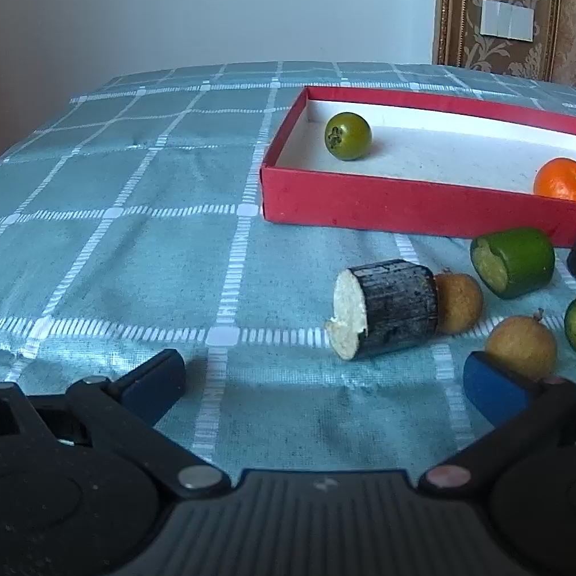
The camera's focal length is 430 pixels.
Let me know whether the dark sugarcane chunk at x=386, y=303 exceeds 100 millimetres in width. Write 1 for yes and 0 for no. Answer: 0
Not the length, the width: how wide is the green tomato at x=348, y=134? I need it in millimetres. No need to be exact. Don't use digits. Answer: Thirty-four millimetres
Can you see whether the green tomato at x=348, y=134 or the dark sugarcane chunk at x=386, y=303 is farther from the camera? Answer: The green tomato
